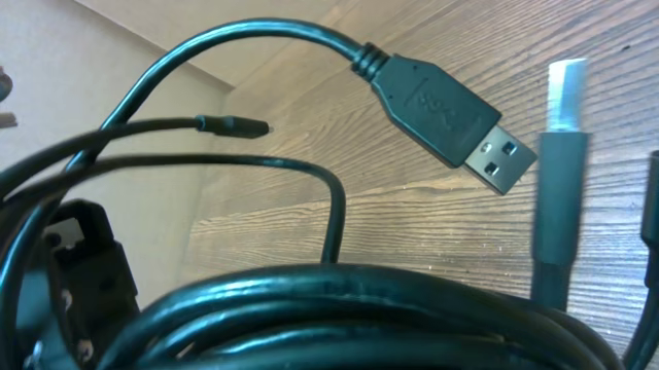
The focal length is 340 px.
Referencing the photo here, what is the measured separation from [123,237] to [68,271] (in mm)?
740

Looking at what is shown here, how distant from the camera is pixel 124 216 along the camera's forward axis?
78.0 centimetres

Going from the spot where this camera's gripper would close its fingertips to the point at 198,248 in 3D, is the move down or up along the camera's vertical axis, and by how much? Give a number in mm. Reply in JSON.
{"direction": "down", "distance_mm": 118}

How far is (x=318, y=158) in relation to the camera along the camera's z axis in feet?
1.630

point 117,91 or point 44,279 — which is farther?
point 117,91

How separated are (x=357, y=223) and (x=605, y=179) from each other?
0.233 m

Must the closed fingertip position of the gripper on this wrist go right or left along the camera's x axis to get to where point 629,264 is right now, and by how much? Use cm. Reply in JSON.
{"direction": "right", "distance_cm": 18.5}

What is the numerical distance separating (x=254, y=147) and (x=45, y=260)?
59.9 cm

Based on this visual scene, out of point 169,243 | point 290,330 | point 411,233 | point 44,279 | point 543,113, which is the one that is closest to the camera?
point 290,330

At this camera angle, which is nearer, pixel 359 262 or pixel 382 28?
pixel 359 262

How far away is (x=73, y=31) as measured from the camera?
2.513 ft

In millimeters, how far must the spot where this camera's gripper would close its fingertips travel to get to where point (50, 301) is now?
81

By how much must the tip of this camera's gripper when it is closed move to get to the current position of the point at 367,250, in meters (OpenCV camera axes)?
(0.045, 0.039, 0.275)

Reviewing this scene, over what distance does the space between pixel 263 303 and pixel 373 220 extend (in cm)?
32.0

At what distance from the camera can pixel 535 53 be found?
0.286 metres

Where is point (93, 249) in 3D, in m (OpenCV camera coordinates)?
(-0.101, 0.029, 0.143)

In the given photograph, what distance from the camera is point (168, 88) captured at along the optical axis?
880mm

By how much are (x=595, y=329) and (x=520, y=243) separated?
0.068 m

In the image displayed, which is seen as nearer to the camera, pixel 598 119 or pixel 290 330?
pixel 290 330

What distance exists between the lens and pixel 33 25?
2.379ft

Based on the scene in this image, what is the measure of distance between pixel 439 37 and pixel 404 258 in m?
0.252

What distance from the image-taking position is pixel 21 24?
71.4 centimetres

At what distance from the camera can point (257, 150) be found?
679 millimetres

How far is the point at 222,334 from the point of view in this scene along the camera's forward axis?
0.062 m

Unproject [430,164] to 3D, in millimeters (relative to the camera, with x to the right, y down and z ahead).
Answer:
(105, -18, 337)

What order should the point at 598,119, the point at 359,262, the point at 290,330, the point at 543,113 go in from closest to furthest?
the point at 290,330
the point at 598,119
the point at 543,113
the point at 359,262

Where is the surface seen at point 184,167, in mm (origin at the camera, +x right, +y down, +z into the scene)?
(-376, -43, 884)
